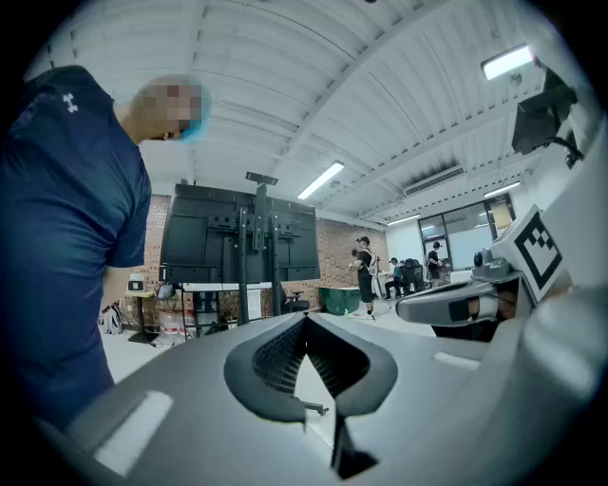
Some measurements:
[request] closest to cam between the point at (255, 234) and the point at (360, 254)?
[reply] the point at (255, 234)
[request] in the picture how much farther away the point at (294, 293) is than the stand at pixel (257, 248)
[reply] 1.86 meters
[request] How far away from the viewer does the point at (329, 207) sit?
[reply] 3.90 meters
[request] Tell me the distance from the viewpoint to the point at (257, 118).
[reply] 1.39 meters
